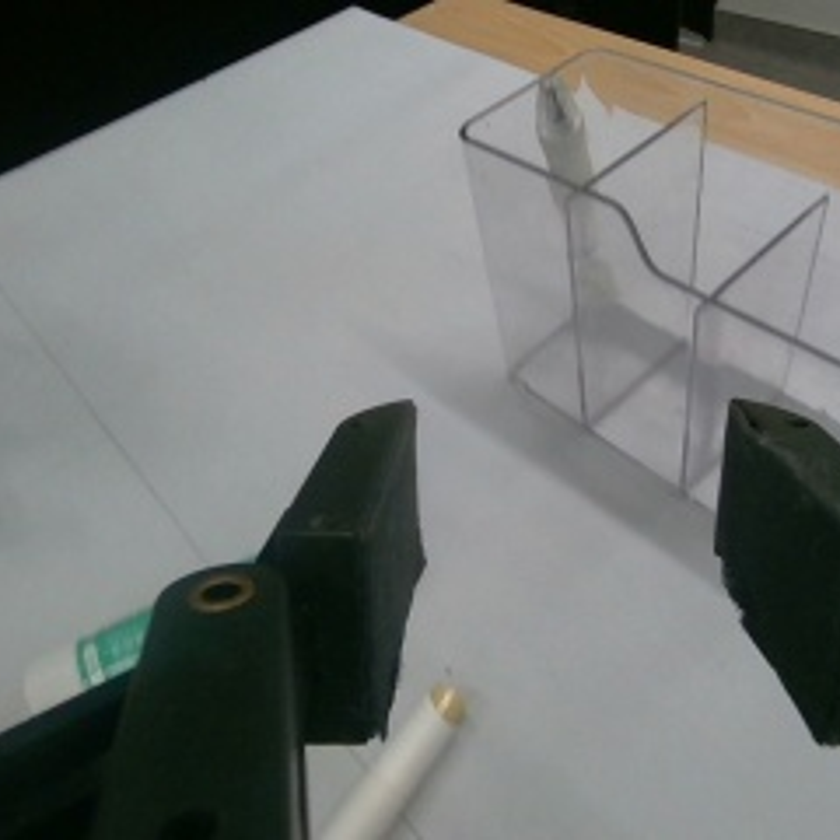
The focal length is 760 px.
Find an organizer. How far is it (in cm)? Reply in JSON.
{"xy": [778, 243], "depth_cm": 19.7}
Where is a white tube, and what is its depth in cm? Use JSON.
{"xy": [376, 799], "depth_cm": 18.6}
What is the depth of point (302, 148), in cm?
41.7
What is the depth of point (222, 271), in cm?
35.5
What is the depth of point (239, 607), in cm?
6.6
